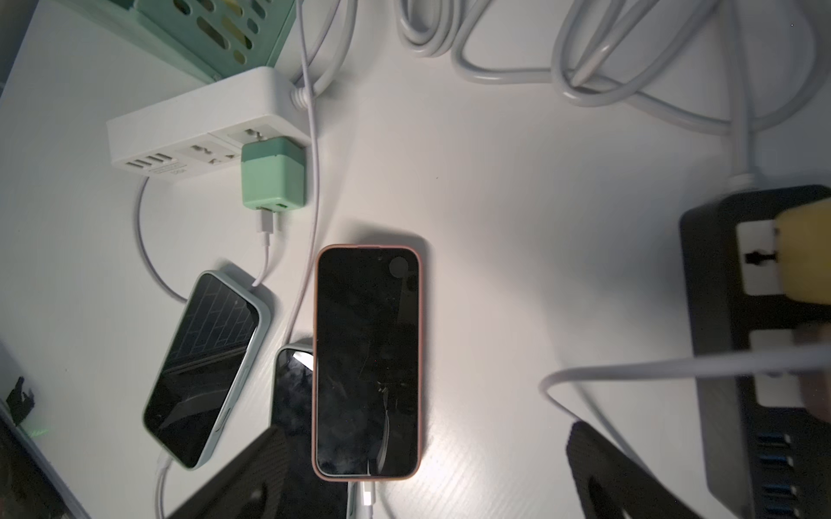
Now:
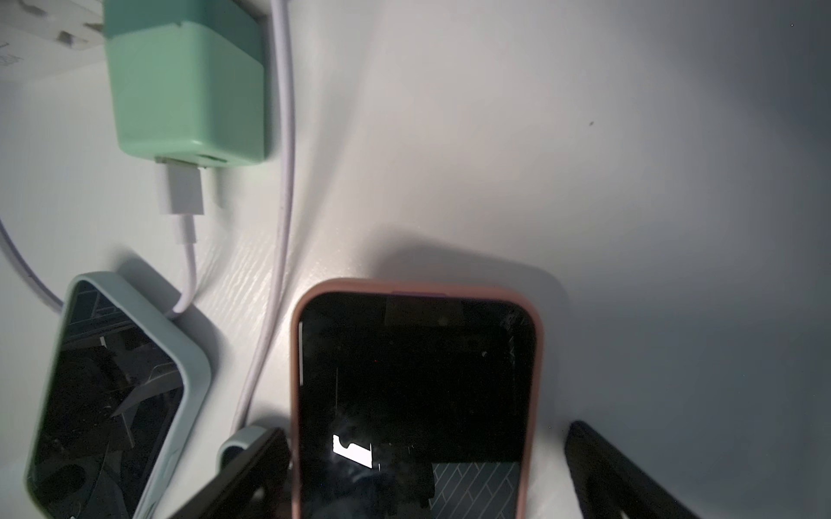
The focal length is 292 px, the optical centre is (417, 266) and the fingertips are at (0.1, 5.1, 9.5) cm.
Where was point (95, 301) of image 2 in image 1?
[209, 286]
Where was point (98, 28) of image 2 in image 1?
[231, 157]
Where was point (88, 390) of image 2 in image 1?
[200, 338]
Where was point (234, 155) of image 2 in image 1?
[292, 204]
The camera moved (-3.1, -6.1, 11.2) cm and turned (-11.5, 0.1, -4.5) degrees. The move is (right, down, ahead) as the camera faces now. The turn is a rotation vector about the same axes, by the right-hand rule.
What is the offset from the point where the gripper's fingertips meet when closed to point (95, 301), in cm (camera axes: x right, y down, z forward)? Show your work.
In image 1: (209, 286)
Lens distortion: small
Without the rotation = (209, 286) rotated by (11.5, -0.1, 4.5) degrees = (207, 210)
Disparity in x = 207 − 95 = 112 px
Pixels from centre = 207 − 417 = -210 px
Depth = (focal length × move right − pixels from centre × move ahead) ÷ disparity = (292 × (-3.1) − (-210) × 11.2) ÷ 112 = (-905.2 − (-2352)) ÷ 112 = 1446.8 ÷ 112 = 12.9 cm
Right of the camera ≈ -14.3 cm
Down from the camera ≈ 1.4 cm
Offset = (right, down, depth) − fingertips = (-14.3, 1.4, 12.9) − (0.1, 5.1, 9.5) = (-14.4, -3.7, 3.4) cm
If I closed now, would that point be between the fingertips? no
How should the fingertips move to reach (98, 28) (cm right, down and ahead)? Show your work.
In image 1: (231, 157)
Lens distortion: small
Without the rotation = (231, 157) rotated by (11.5, -0.1, 4.5) degrees = (222, 67)
Disparity in x = 222 − 98 = 124 px
Pixels from centre = 222 − 417 = -195 px
Depth = (focal length × move right − pixels from centre × move ahead) ÷ disparity = (292 × (-3.1) − (-195) × 11.2) ÷ 124 = (-905.2 − (-2184)) ÷ 124 = 1278.8 ÷ 124 = 10.3 cm
Right of the camera ≈ -11.3 cm
Down from the camera ≈ -7.9 cm
Offset = (right, down, depth) − fingertips = (-11.3, -7.9, 10.3) − (0.1, 5.1, 9.5) = (-11.4, -13.0, 0.8) cm
If I closed now, would that point be between the fingertips? no
